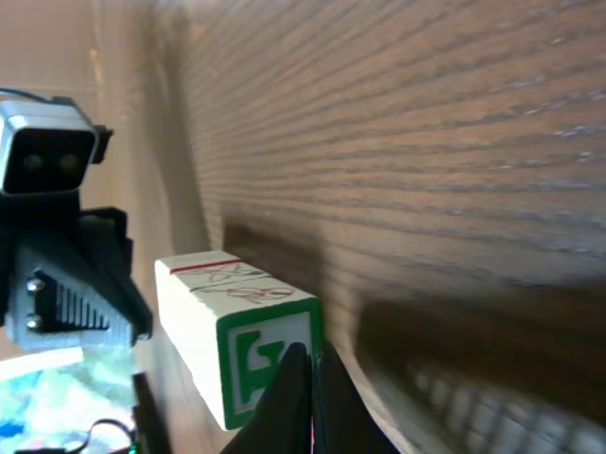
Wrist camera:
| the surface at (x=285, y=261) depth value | 127mm |
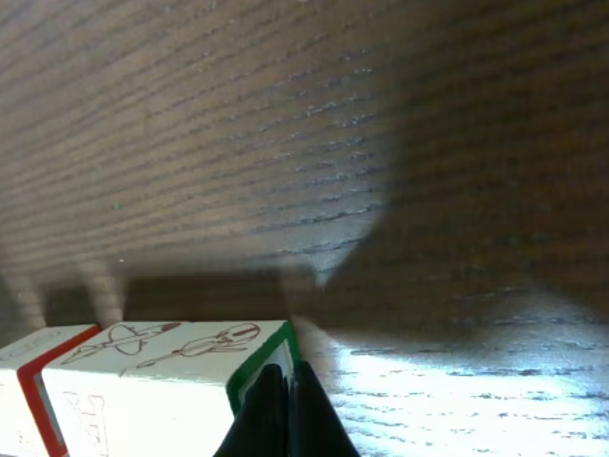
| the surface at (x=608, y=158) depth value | 76mm |
